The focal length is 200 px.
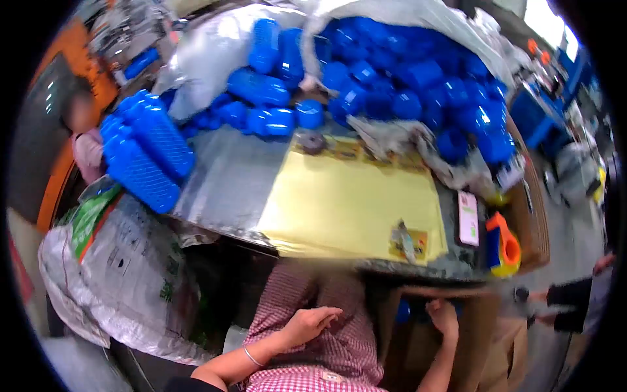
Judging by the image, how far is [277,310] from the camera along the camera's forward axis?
1.552 ft

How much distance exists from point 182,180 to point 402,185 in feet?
2.356

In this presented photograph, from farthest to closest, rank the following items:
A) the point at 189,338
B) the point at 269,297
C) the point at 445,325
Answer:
the point at 189,338, the point at 269,297, the point at 445,325

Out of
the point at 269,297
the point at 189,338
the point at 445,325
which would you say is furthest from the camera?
the point at 189,338

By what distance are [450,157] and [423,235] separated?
276 mm

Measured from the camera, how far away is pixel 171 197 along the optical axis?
1.869 feet

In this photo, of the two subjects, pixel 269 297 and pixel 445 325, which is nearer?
pixel 445 325

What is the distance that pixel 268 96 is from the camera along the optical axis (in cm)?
60.9

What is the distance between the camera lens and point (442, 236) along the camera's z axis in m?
0.442

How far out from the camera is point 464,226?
437mm

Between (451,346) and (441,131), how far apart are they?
1.974ft

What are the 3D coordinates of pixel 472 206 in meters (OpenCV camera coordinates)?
(0.470, 0.008, 0.460)

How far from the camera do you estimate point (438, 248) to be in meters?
0.430

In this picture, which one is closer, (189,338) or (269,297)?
(269,297)

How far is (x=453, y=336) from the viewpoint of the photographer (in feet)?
1.018

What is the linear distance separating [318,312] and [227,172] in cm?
46.9

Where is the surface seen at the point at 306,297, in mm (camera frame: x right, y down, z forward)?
(-20, 253, 502)

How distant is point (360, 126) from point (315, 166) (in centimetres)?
17.0

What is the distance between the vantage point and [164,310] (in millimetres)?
545

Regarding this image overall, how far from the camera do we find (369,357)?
0.389 metres

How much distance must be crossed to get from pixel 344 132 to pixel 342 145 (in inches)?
2.04

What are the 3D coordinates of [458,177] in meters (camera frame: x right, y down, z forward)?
(0.397, -0.073, 0.443)
